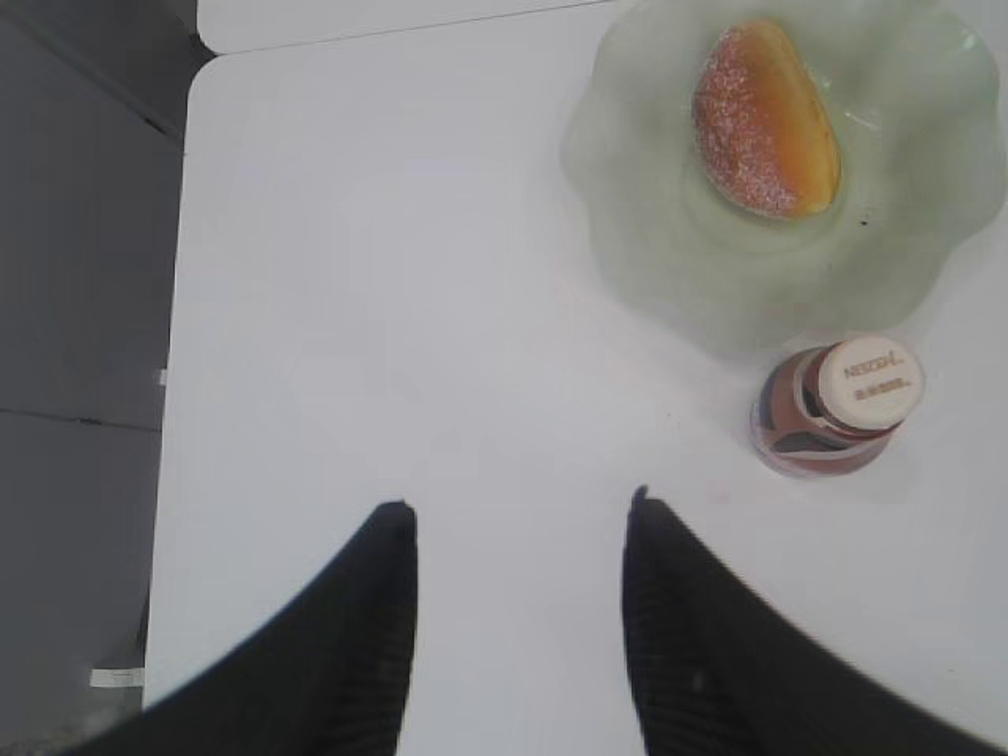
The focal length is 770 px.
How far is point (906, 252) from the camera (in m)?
0.40
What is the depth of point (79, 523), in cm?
106.3
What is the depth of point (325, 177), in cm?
51.7
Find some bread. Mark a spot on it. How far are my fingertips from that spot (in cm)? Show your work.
Where the fingertips would meet: at (520, 556), depth ≈ 12.0 cm
Bread: at (761, 122), depth ≈ 39.5 cm
Forward = object depth - fingertip depth = 39.5 - 12.0 = 27.5 cm
Right of the fingertips ≈ 12.8 cm
Down from the fingertips ≈ -14.9 cm
Distance = √(forward² + right² + down²) = √(27.5² + 12.8² + (-14.9)²) = 33.8 cm
